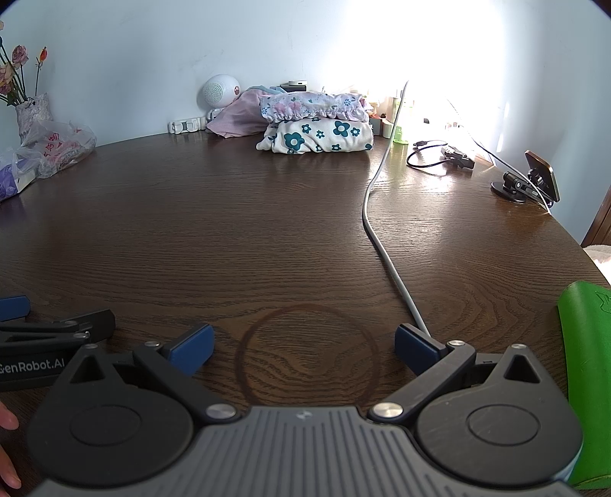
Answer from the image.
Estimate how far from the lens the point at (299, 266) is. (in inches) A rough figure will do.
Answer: 8 inches.
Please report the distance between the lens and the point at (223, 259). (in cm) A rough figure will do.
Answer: 22 centimeters.
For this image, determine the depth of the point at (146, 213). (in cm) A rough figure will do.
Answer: 28 centimeters.
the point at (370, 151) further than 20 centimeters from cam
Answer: Yes.
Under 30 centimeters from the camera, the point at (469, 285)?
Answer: Yes.
